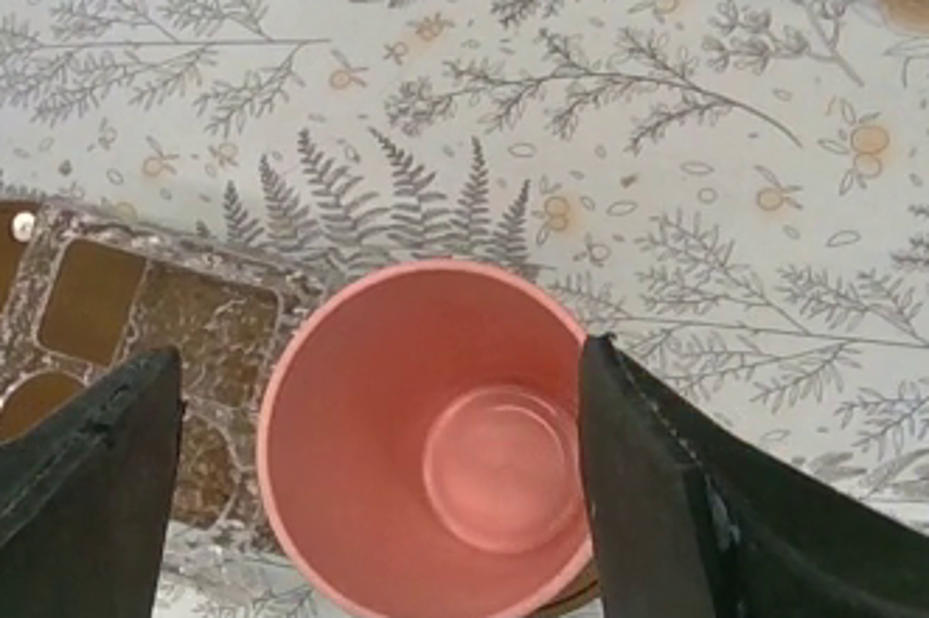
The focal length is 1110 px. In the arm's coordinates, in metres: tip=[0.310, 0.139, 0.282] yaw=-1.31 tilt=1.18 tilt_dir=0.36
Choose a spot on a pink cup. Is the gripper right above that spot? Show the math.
Pink cup: at (416, 442)
Spot straight below the gripper: (554, 488)
Gap right in the picture ≈ -0.046 m
Gap up in the picture ≈ 0.015 m
Picture right, in the arm's axes = (cos(yaw), sin(yaw)) = (cos(-1.31), sin(-1.31)) = (0.258, -0.966)
Picture up, in the arm's axes = (-sin(yaw), cos(yaw)) = (0.966, 0.258)
Move = gap right × picture right + gap up × picture up = -0.046 × (0.258, -0.966) + 0.015 × (0.966, 0.258) = (0.003, 0.048) m
New position = tip + move = (0.310, 0.139) + (0.003, 0.048) = (0.313, 0.187) m
Length of the move = √(0.003² + 0.048²) = 0.048 m
Lined up (within 0.02 m)? 0.048 ≥ 0.02, so no
